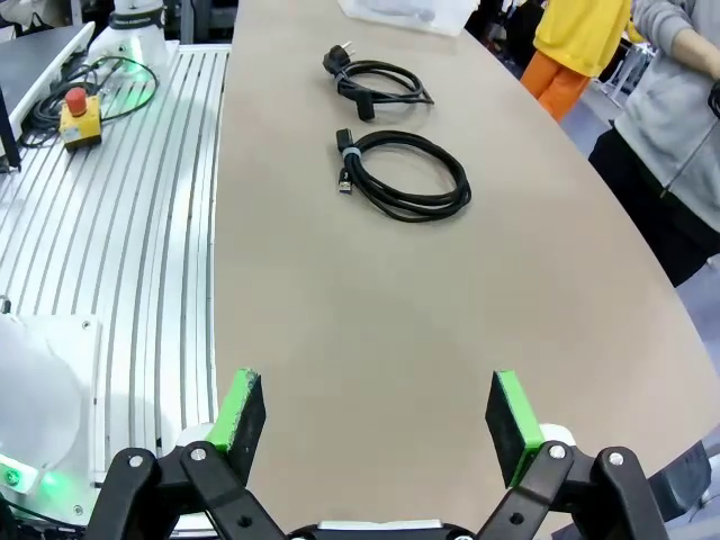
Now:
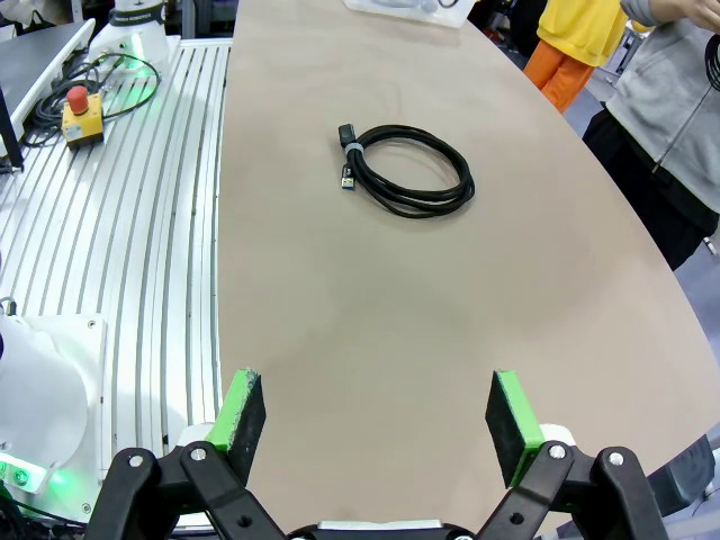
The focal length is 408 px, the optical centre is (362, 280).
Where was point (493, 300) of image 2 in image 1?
[489, 304]
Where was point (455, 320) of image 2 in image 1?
[451, 323]
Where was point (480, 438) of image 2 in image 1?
[478, 441]
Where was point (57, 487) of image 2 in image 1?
[49, 488]
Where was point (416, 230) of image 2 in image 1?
[414, 233]
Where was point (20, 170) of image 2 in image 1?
[18, 170]
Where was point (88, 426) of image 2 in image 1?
[81, 428]
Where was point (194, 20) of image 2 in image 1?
[192, 26]
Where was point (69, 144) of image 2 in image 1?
[66, 145]
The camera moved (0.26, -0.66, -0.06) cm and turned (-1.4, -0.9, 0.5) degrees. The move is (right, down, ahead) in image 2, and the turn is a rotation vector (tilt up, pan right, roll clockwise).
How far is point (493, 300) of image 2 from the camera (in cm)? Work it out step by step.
Same point in image 1: (489, 304)
Lens distortion: small
Without the rotation = (489, 304) rotated by (1.4, 0.9, -0.5) degrees = (496, 293)
Disparity in y = 293 − 300 = -7 px, too small to triangulate
Depth ≈ 37.3 cm
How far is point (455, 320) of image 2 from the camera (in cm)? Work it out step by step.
Same point in image 1: (451, 323)
Lens distortion: small
Without the rotation = (451, 323) rotated by (1.4, 0.9, -0.5) degrees = (458, 312)
Disparity in y = 312 − 320 = -8 px, too small to triangulate
Depth ≈ 35.2 cm
